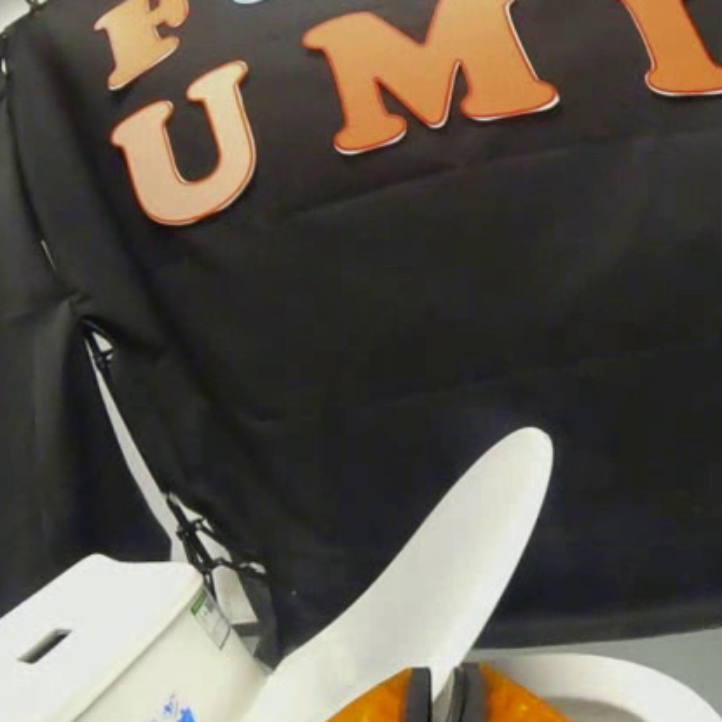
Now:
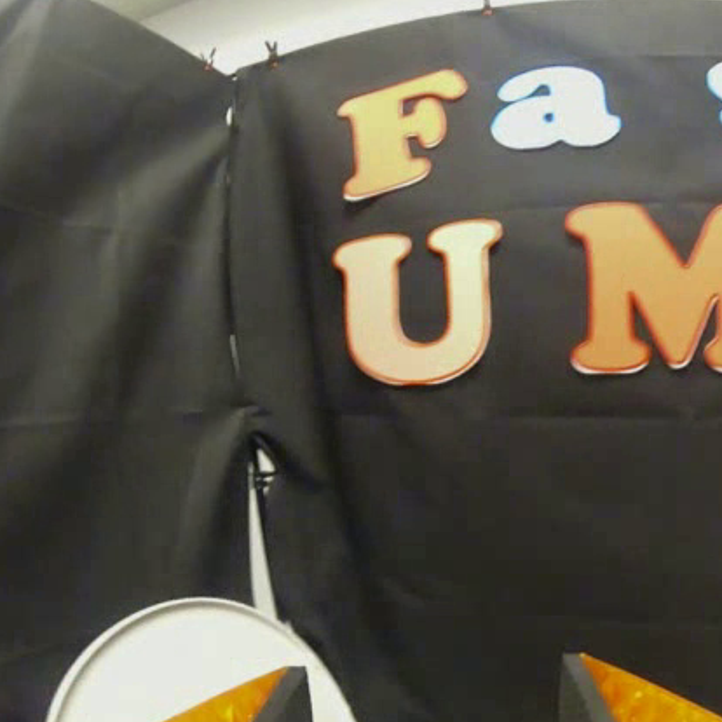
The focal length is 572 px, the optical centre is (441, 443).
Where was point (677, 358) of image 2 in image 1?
[434, 119]
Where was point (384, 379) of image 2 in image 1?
[177, 222]
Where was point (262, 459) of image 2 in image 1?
[98, 340]
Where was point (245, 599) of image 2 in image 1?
[126, 479]
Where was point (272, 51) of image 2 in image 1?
[33, 3]
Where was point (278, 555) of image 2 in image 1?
[141, 429]
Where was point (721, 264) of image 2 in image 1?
[456, 35]
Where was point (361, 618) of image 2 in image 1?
[244, 471]
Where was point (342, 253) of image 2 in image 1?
[117, 133]
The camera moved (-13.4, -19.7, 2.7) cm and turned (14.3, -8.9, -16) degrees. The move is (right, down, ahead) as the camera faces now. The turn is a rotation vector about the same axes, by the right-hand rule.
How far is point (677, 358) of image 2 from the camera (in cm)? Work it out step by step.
Match in image 1: (434, 119)
Lens distortion: too large to triangulate
Depth ≈ 90.9 cm
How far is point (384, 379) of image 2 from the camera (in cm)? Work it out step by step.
Match in image 1: (177, 222)
Lens distortion: too large to triangulate
Depth ≈ 117.0 cm
